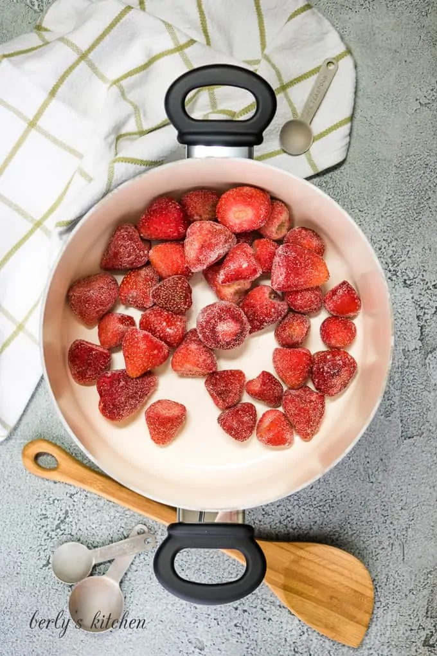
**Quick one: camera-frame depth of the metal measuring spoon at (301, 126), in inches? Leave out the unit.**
28.9

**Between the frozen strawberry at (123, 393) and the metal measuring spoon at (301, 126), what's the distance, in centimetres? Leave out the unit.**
25.5

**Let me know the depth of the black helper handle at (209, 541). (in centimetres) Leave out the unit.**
65.3

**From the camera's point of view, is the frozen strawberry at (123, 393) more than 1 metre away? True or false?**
false

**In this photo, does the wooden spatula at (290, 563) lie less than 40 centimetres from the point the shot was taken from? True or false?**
false

